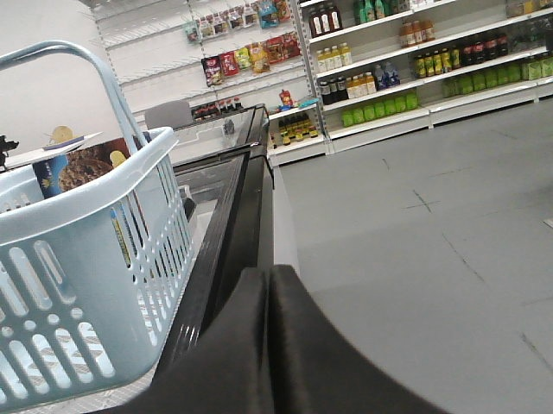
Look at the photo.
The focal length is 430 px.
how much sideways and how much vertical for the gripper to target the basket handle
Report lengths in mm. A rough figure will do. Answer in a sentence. Lining up the fingers on the basket handle means moving them 198 mm left and 40 mm up.
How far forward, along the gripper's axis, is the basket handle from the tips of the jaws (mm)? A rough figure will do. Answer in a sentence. The approach depth from the fingertips to the basket handle is about 269 mm.
